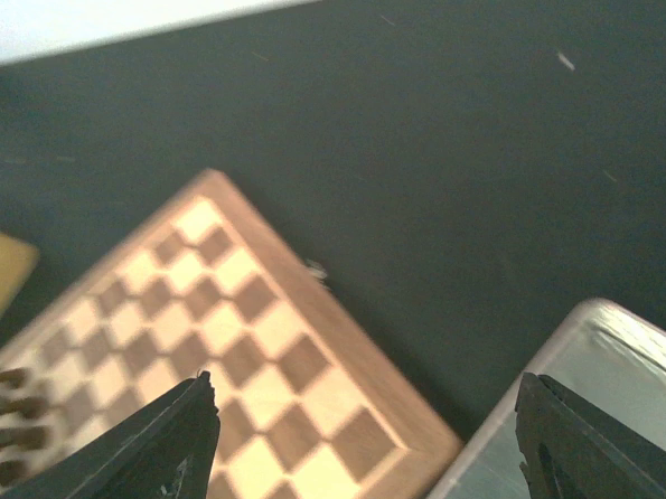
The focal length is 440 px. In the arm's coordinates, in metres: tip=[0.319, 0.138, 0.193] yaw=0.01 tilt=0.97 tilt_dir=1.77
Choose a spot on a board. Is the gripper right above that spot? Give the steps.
Board: pixel (327, 433)
Going straight down, the gripper lands at: (446, 447)
Error right in the picture ≈ -0.067 m
Error up in the picture ≈ 0.008 m
Picture right, in the arm's axes = (cos(yaw), sin(yaw)) = (cos(0.01), sin(0.01)) = (1.000, 0.010)
Picture up, in the arm's axes = (-sin(yaw), cos(yaw)) = (-0.010, 1.000)
Move = error right · picture right + error up · picture up = -0.067 · (1.000, 0.010) + 0.008 · (-0.010, 1.000) = (-0.067, 0.007) m
Target = tip + move = (0.319, 0.138) + (-0.067, 0.007) = (0.252, 0.145) m
Length of the move = √((-0.067)² + 0.007²) = 0.067 m
Lined up (within 0.02 m)? 0.067 ≥ 0.02, so no
